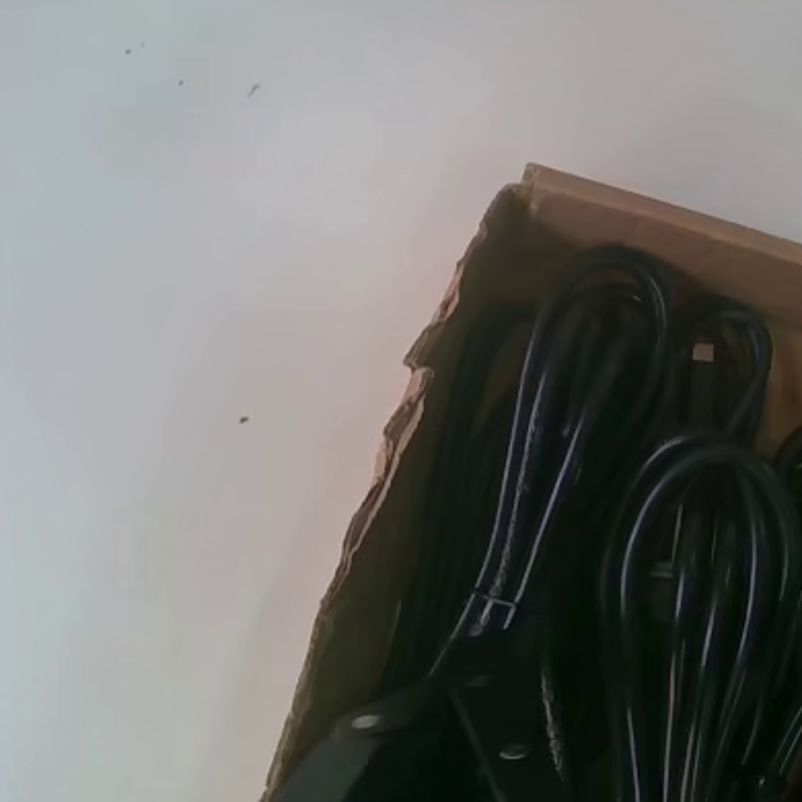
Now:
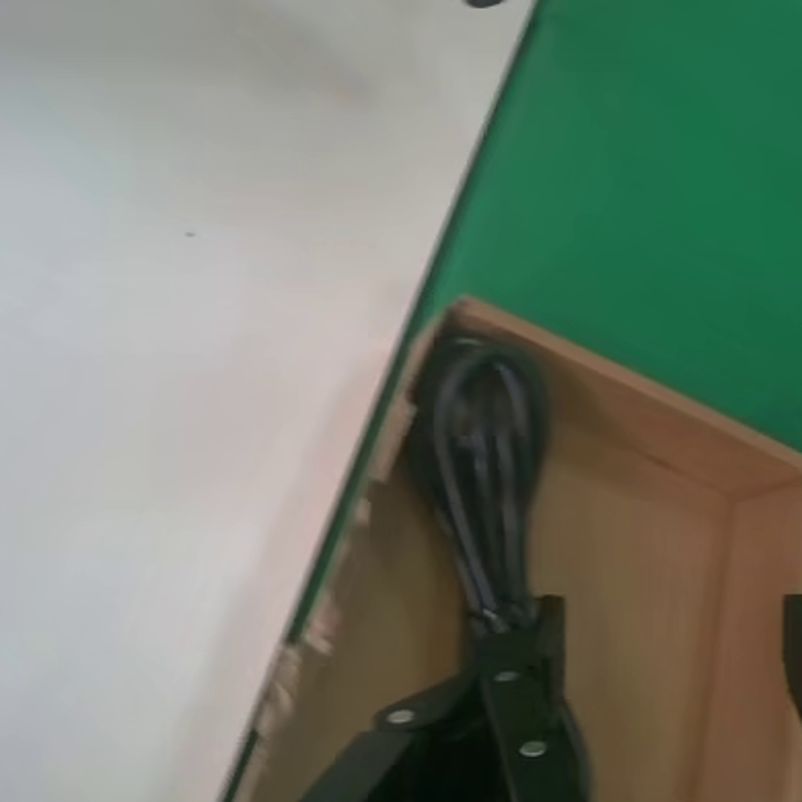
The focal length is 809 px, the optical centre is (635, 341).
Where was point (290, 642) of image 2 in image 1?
out of view
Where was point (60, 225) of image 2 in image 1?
out of view
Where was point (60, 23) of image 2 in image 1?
out of view
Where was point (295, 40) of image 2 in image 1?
out of view
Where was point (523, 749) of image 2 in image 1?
on the gripper
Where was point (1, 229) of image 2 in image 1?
out of view
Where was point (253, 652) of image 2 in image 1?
out of view
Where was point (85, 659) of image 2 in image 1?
out of view
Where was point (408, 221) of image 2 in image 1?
out of view
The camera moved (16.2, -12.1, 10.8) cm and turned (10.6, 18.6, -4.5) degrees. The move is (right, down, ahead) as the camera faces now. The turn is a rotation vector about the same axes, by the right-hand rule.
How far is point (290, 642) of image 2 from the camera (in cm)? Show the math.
Same point in image 1: out of view, so can't triangulate
Depth by eye: about 27.4 cm
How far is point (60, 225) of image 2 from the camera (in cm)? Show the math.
Same point in image 1: out of view, so can't triangulate
Depth by eye: about 28.0 cm
